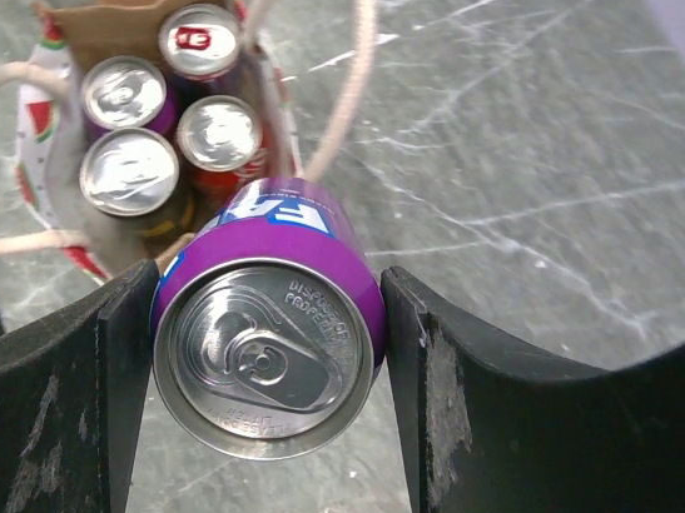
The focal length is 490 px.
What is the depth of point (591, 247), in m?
0.46
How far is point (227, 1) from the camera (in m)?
0.33
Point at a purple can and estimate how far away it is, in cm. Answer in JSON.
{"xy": [268, 323], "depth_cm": 11.9}
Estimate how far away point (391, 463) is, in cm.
40.8
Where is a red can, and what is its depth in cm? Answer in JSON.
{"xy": [222, 137], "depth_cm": 33.0}
